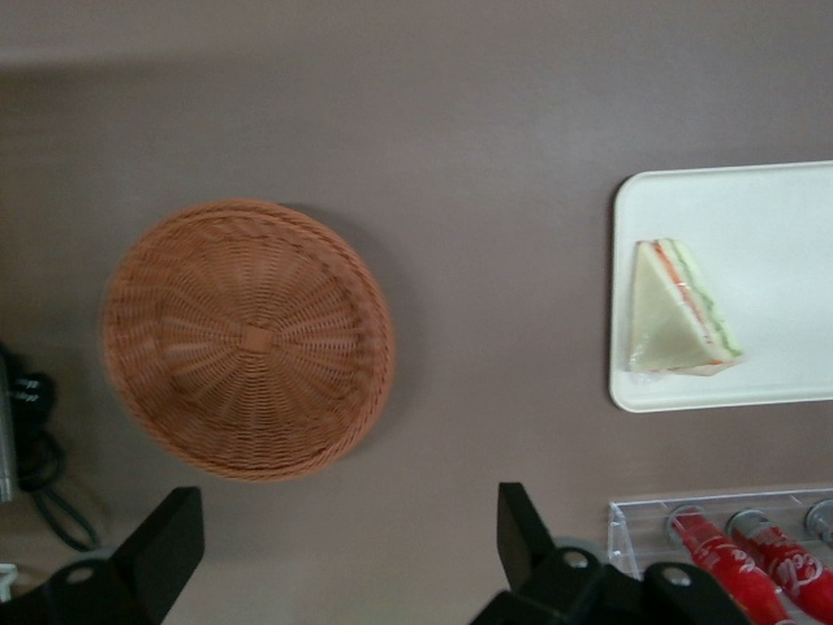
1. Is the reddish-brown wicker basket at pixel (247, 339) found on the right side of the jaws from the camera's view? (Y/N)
N
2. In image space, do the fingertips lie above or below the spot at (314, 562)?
above
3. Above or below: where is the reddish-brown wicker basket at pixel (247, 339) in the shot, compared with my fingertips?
above
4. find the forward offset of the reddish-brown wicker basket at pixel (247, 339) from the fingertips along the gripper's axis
38.8 centimetres
